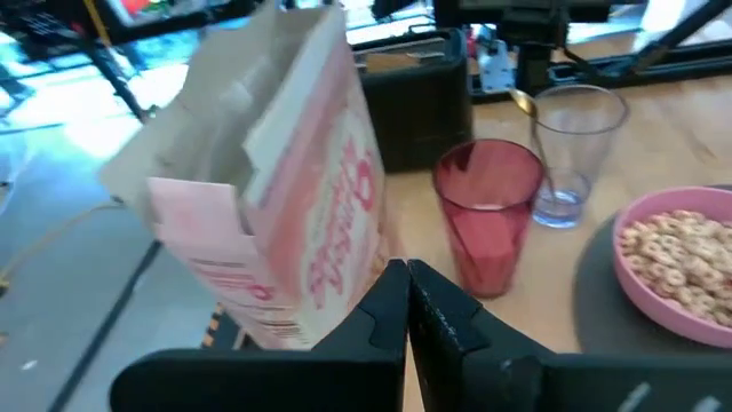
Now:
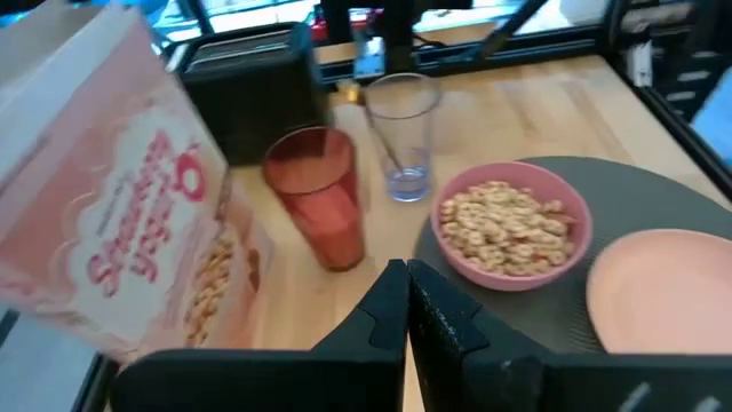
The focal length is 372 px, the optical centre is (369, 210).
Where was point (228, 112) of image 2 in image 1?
hidden
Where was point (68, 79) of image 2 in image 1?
[311, 72]
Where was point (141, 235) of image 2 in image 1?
[335, 244]
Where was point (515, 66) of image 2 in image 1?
[672, 83]
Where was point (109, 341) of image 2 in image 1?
hidden
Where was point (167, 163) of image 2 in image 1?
[352, 168]
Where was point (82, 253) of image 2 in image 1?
[305, 260]
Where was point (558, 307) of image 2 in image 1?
out of view
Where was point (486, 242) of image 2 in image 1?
[687, 282]
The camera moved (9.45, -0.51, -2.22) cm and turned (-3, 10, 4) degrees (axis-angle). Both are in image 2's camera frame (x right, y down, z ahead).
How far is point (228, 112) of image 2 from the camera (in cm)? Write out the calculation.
In image 1: hidden, so can't triangulate
Depth ≈ 51.0 cm
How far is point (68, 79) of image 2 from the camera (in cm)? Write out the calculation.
In image 1: (311, 72)
Lens distortion: small
Without the rotation = (311, 72) rotated by (3, -10, -4) degrees = (229, 49)
Shift in x = 229 − 68 = 161 px
Pixels from centre = 229 − 369 = -140 px
Depth = (focal length × move right − pixels from centre × move ahead) ÷ shift = (372 × 9.45 − (-140) × (-2.22)) ÷ 161 = (3515.4 − 310.8) ÷ 161 = 3204.6 ÷ 161 = 19.9 cm
